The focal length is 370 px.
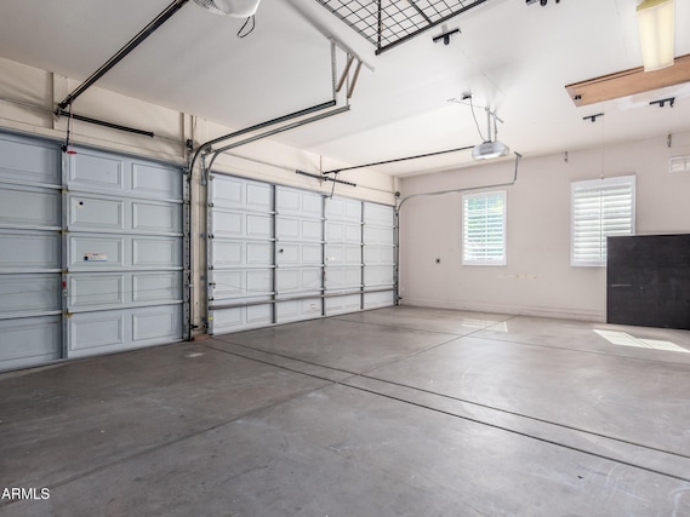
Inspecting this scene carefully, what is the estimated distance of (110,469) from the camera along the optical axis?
210cm

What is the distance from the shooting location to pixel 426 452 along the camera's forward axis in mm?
2243

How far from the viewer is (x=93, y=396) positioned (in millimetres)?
3220

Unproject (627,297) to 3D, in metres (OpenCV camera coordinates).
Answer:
(4.89, 0.67, 6.36)

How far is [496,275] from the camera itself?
7979 mm

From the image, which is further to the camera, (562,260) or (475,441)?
(562,260)

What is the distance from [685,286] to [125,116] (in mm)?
8610

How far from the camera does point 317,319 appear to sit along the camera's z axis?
729 cm

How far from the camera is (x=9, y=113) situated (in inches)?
157

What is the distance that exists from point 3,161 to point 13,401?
2480 mm

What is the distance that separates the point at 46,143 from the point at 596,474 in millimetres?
5754

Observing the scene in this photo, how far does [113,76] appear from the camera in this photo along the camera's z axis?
4.32 meters

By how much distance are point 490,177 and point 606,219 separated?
7.65 ft

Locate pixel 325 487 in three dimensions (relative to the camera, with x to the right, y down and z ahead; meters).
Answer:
(-0.10, 1.17, 1.91)

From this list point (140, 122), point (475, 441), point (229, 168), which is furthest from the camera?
point (229, 168)

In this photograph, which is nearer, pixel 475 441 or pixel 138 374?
pixel 475 441

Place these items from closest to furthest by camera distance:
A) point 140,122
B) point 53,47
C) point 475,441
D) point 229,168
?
point 475,441, point 53,47, point 140,122, point 229,168

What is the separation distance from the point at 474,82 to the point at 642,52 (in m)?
1.53

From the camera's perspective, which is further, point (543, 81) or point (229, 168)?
point (229, 168)

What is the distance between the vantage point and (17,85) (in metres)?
4.04

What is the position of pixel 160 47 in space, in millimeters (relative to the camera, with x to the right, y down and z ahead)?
(-1814, -2081, 3719)

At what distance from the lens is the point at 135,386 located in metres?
3.45

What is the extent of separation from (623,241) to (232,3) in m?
7.03
